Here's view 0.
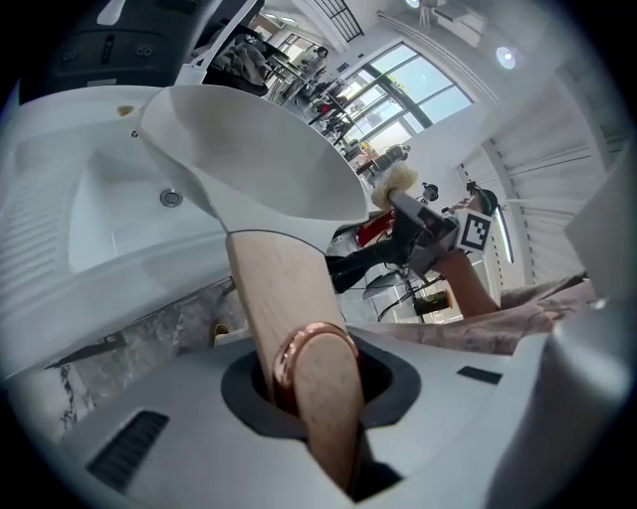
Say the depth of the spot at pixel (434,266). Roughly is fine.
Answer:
~24 centimeters
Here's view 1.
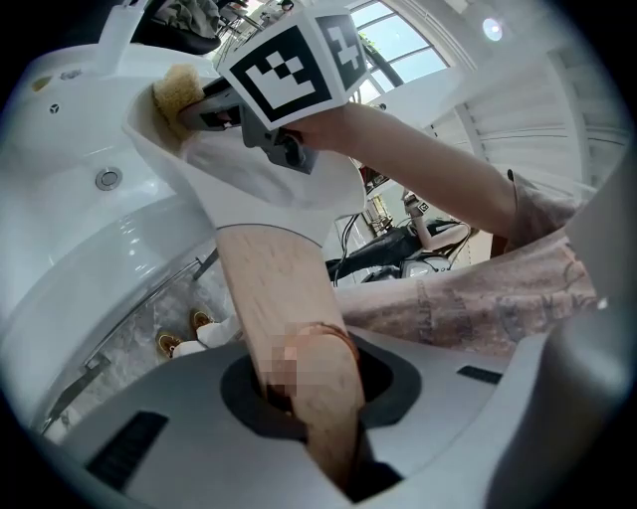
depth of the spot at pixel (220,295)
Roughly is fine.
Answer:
~80 centimeters
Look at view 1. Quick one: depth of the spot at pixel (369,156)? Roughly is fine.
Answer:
~13 centimeters
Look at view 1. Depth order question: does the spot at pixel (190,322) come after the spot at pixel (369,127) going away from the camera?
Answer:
Yep
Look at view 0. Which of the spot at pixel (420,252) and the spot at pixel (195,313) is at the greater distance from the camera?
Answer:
The spot at pixel (195,313)
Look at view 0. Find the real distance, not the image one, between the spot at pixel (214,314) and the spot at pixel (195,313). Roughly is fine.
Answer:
~11 centimeters
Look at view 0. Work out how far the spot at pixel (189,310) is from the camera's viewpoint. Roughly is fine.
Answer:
~66 centimeters
